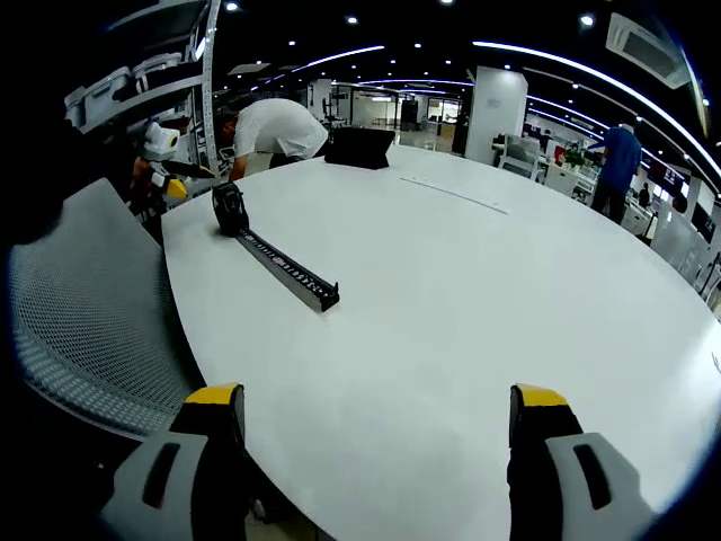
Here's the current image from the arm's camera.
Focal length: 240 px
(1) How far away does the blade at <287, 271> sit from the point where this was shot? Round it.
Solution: Somewhere near 0.27 m.
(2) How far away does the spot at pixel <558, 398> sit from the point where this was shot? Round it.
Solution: Somewhere near 0.07 m.
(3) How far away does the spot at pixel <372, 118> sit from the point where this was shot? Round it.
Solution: Somewhere near 5.13 m.
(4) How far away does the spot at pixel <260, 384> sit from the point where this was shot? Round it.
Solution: Somewhere near 0.17 m.
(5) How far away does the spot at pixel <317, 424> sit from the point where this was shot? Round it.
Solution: Somewhere near 0.15 m.
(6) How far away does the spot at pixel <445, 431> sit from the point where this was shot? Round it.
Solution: Somewhere near 0.14 m.
